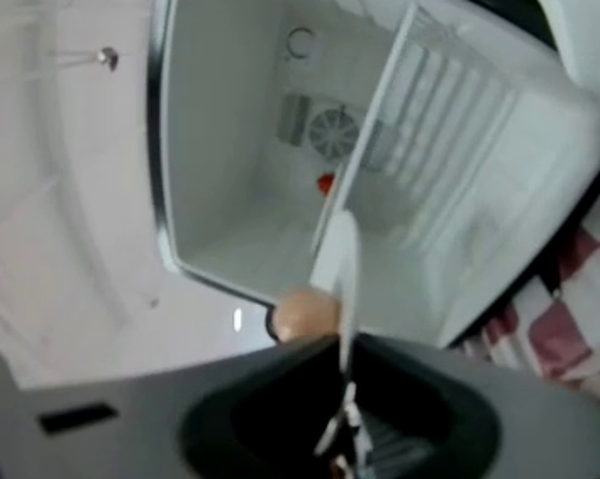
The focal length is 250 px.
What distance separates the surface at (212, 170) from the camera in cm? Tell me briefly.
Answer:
Estimated at 33.4 cm.
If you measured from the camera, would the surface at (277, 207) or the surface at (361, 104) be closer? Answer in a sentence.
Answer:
The surface at (361, 104) is nearer the lens.
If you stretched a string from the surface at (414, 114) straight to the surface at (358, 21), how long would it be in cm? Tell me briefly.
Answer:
Around 15.8 cm, point to point.
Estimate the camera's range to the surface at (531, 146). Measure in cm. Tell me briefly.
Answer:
Roughly 22.2 cm.
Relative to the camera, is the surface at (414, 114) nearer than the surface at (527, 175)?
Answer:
Nope.
